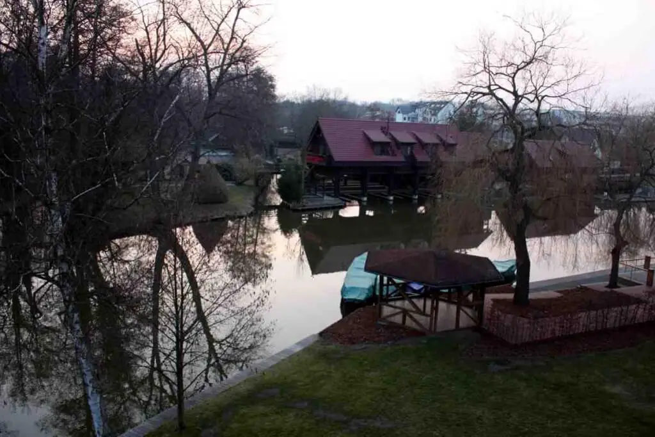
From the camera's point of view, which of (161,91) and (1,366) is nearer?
(1,366)

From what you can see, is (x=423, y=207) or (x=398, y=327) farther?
(x=423, y=207)

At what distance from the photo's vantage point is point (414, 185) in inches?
1425

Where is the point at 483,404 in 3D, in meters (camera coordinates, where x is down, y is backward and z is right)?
(3.29, -8.45, 2.77)

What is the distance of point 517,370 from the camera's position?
31.8 feet

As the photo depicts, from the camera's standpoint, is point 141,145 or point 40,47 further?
point 141,145

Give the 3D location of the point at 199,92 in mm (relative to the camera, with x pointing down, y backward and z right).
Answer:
(-8727, -33125, -8904)

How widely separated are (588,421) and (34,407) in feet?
34.0

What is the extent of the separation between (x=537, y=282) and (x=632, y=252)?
6463 mm

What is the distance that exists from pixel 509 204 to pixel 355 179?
25907mm

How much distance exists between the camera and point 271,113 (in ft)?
155

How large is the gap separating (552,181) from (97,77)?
13.7 m

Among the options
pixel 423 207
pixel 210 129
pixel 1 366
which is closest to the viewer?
pixel 1 366

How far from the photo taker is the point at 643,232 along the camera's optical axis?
64.5ft

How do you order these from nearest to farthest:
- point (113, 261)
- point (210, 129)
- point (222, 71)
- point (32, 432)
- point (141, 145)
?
point (32, 432)
point (113, 261)
point (141, 145)
point (222, 71)
point (210, 129)

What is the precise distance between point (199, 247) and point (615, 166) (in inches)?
746

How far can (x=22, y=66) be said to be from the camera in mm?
11031

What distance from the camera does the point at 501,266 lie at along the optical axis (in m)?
17.7

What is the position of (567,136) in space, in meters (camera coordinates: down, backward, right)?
(-2.30, -13.36, 6.71)

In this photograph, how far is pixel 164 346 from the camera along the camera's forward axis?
455 inches

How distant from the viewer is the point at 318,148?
3541cm

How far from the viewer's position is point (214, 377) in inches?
417

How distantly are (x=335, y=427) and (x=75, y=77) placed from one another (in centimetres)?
987
